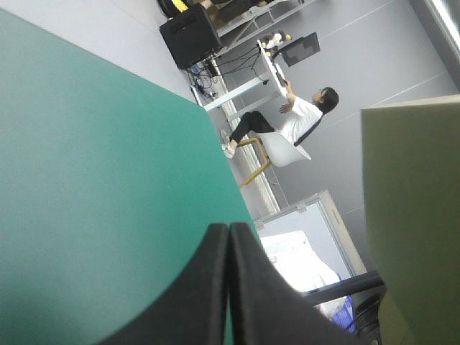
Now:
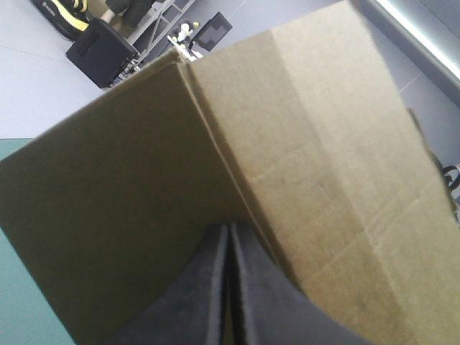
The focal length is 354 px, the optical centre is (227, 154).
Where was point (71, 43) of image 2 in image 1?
[167, 19]
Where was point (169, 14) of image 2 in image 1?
[261, 20]
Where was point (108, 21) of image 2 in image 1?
[206, 8]
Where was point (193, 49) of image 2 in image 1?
[275, 60]
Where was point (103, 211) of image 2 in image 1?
out of view
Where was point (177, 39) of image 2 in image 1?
[266, 45]
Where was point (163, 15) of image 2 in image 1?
[256, 19]
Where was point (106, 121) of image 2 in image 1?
out of view
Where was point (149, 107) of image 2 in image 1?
out of view
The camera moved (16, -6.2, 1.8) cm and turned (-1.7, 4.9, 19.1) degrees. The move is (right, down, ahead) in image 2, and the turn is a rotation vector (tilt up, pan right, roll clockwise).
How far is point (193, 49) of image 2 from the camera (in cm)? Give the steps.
In image 1: (275, 60)
Lens distortion: small
With the camera's turn undone = (275, 60) rotated by (1.7, -4.9, -19.1) degrees = (210, 44)
Disparity in x = 210 - 193 = 17 px
Pixels from centre = 210 - 227 = -17 px
Depth = (focal length * move right - pixels from centre * move ahead) / disparity = (354 * 16 - (-17) * 1.8) / 17 = (5664 - (-30.6)) / 17 = 5694.6 / 17 = 335.0 cm
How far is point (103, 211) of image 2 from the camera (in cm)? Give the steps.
In image 1: out of view, so can't triangulate
Estimated depth ≈ 12.7 cm
